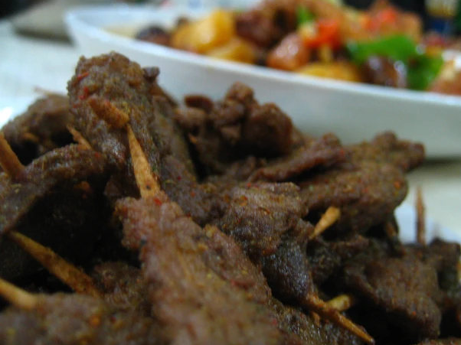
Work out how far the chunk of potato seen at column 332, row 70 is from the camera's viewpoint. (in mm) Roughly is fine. 308mm
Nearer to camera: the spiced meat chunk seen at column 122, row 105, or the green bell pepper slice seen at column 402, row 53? The spiced meat chunk
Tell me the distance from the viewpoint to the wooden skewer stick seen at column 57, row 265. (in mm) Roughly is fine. 170mm
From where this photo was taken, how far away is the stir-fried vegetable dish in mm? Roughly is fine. 327mm
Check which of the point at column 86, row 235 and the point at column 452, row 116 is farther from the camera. The point at column 452, row 116
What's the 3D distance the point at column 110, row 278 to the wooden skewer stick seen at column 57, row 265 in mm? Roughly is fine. 14mm
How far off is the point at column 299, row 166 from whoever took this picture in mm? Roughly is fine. 202mm
